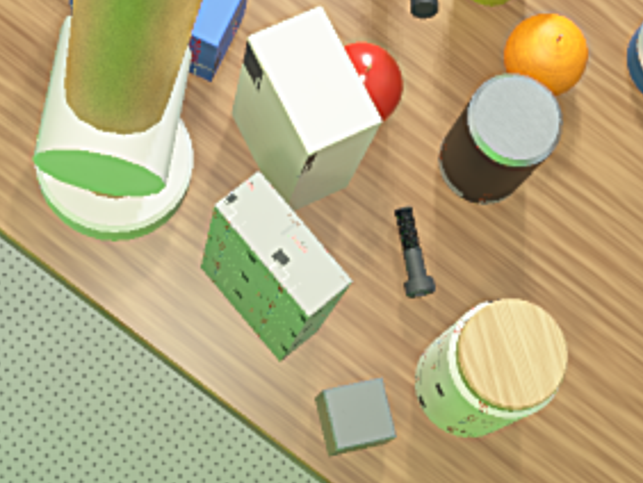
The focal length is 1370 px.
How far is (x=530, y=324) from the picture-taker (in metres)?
0.97

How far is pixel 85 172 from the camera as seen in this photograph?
0.95 metres

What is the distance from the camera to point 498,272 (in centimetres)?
112.6

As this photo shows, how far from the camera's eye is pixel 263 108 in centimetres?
102.3

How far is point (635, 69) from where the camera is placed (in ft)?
3.84

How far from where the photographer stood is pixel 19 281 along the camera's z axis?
5.927 feet

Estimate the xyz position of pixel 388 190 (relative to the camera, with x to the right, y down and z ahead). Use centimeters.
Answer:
(5.5, -4.2, 113.1)

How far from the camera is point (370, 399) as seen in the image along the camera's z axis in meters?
1.03

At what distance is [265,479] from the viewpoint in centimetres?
178.4

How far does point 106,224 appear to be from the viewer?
1054 mm
